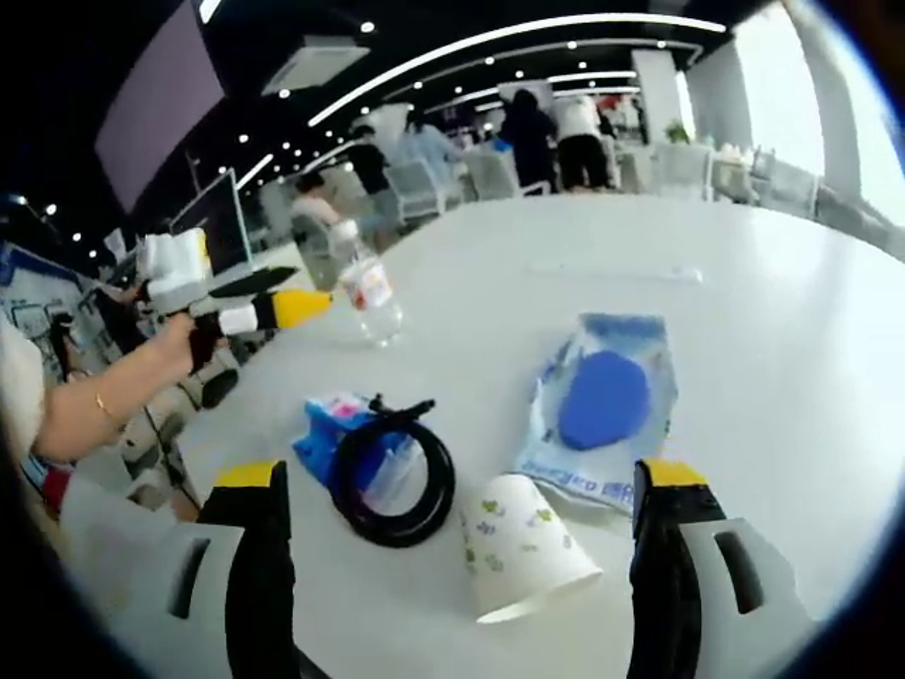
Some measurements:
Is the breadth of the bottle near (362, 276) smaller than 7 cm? Yep
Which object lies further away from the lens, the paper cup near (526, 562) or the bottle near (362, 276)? The bottle is farther.
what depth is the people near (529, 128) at 206.6 cm or so.
